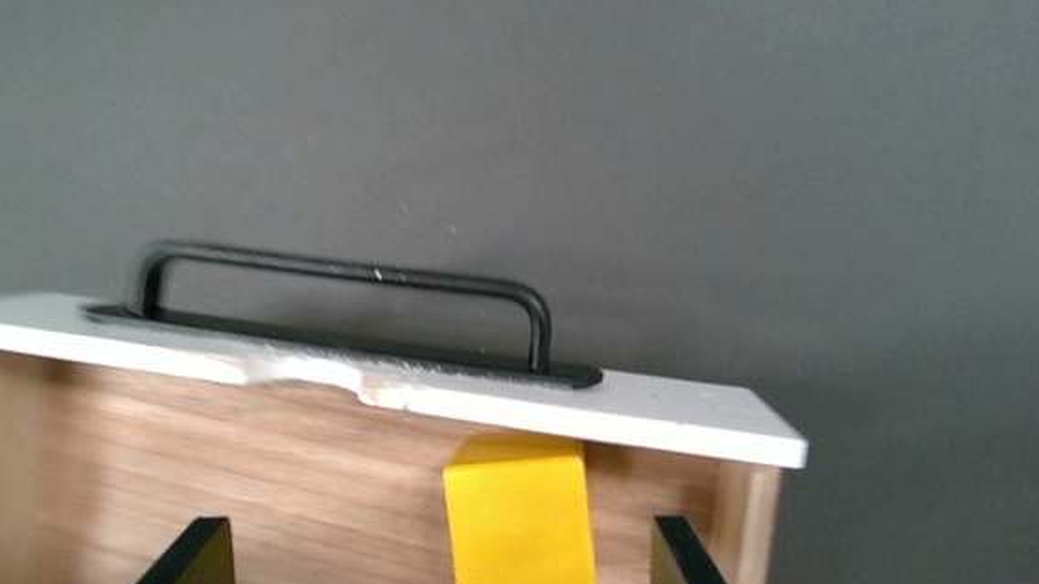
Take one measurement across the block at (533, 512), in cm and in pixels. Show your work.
True size ~ 4.8 cm
Endpoints: (449, 520), (588, 508)
Apparent size = sqrt((588 - 449)**2 + (520 - 508)**2) = 140 px
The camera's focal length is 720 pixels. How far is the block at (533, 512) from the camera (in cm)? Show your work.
Depth = focal length * true size / apparent size = 720 * 4.8 / 140 = 24.7 cm
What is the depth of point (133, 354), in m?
0.245
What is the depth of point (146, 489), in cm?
32.0
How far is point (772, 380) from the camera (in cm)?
39.3
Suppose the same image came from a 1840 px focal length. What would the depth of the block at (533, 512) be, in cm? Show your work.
Depth = focal length * true size / apparent size = 1840 * 4.8 / 140 = 63.1 cm
